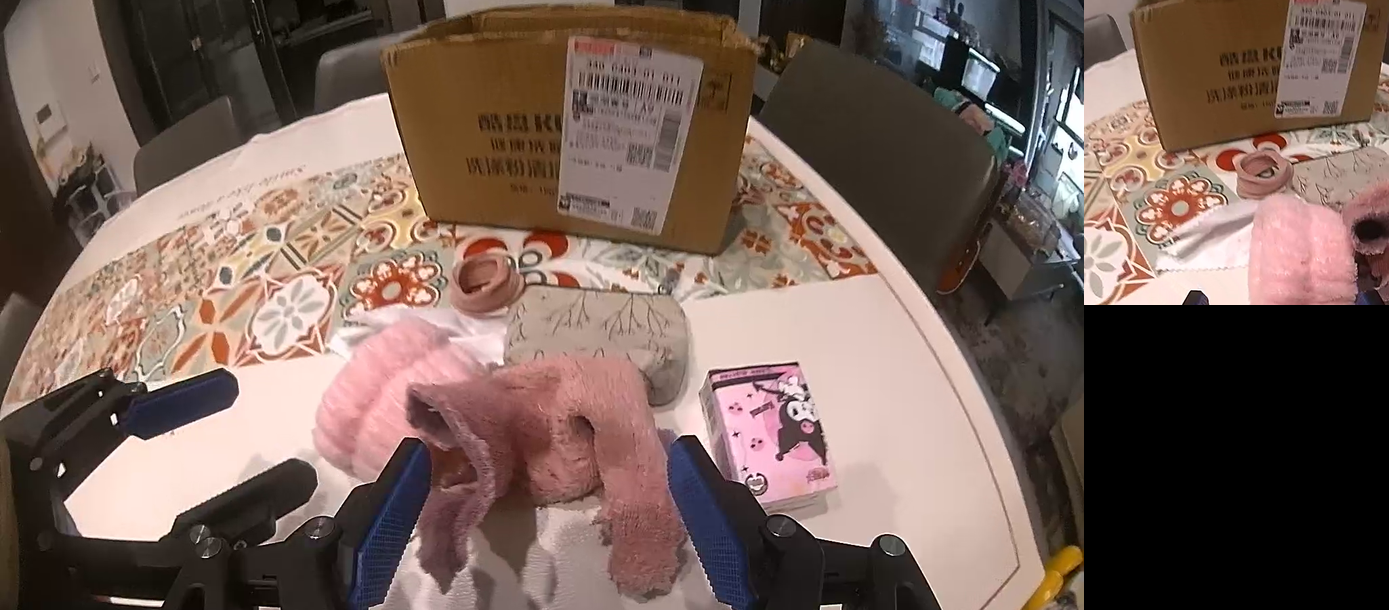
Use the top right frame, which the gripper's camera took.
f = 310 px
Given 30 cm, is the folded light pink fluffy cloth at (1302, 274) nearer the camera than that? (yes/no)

yes

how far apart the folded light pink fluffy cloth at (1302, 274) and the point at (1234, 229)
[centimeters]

approx. 9.0 cm

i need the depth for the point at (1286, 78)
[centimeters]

approx. 28.2 cm

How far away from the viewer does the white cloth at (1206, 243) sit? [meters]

approx. 0.217 m

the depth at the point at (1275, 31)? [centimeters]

approx. 25.3 cm

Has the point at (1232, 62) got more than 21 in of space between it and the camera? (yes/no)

no

